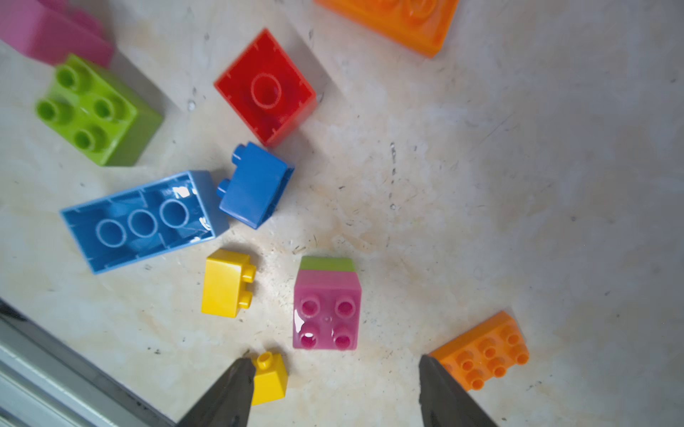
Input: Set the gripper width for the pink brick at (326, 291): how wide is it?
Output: The real-world width of the pink brick at (326, 291) is close to 3.0 cm.
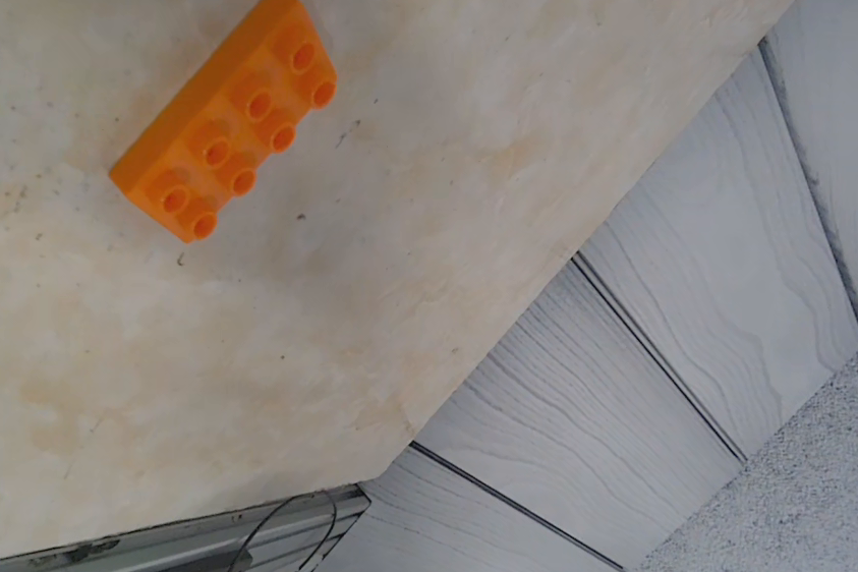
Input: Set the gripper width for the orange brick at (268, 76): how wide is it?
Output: The real-world width of the orange brick at (268, 76) is close to 3.1 cm.
